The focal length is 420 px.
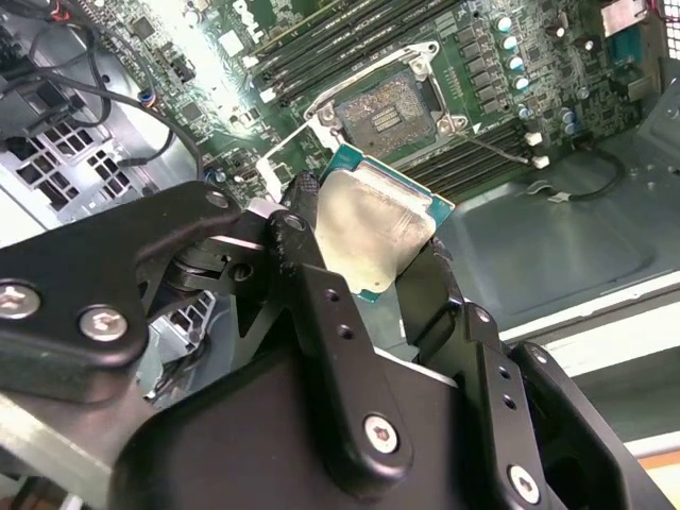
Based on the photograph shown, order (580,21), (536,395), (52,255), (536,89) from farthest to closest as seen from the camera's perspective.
(536,89) → (580,21) → (536,395) → (52,255)

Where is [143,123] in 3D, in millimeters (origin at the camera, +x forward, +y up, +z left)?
(324, 100, 150)

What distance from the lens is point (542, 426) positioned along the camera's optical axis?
0.101m

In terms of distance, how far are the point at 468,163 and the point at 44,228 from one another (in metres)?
0.298

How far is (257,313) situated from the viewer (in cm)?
10.6

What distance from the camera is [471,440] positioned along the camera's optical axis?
0.077 metres

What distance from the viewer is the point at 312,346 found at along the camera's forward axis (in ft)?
0.241

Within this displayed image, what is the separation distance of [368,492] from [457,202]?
307 millimetres

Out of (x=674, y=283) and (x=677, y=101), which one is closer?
(x=674, y=283)

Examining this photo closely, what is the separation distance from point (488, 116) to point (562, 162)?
6.9 centimetres

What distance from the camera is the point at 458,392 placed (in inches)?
3.55

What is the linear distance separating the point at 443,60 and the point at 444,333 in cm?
22.5

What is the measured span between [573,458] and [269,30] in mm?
280

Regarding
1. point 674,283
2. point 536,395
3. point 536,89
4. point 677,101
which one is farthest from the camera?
point 536,89

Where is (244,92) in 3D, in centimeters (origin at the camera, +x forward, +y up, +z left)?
(29.6, 11.3, 6.6)

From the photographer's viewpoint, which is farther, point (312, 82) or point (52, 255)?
point (312, 82)

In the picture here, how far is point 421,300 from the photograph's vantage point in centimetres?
13.7

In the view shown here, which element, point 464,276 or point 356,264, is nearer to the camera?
point 356,264

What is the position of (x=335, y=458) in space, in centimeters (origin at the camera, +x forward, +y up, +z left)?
(5.9, -2.9, 0.0)

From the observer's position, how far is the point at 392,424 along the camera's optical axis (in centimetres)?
6.4

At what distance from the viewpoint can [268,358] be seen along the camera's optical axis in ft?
0.243

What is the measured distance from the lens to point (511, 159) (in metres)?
0.317

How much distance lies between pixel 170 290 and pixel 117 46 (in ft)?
0.850
